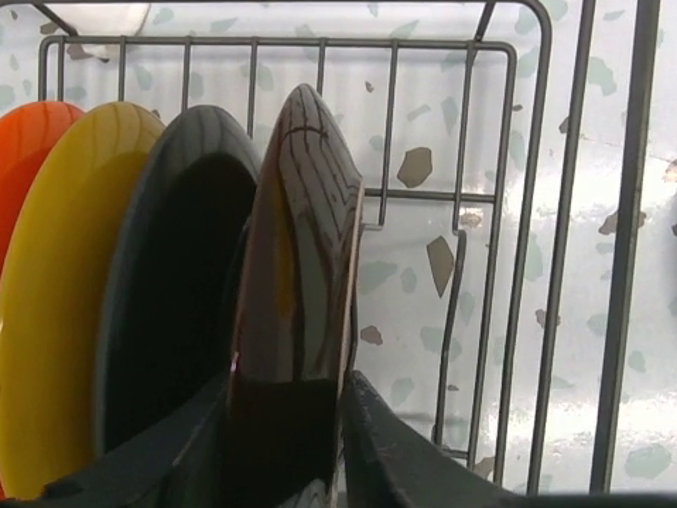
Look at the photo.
(1) Let me know the depth of the point at (x=9, y=317).
Solution: about 12.1 centimeters
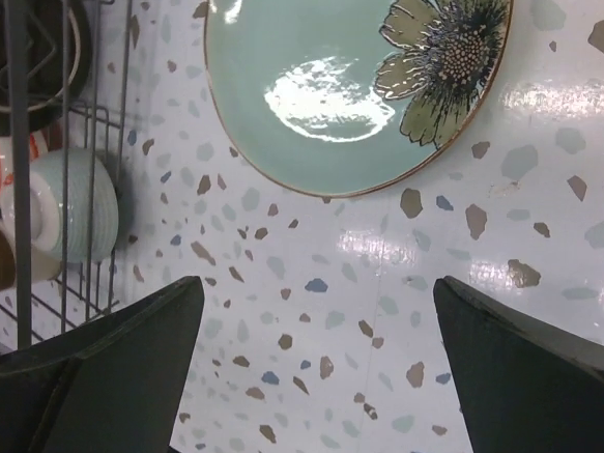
(2) Let me know the depth of the point at (x=364, y=80).
Solution: about 25.8 centimeters
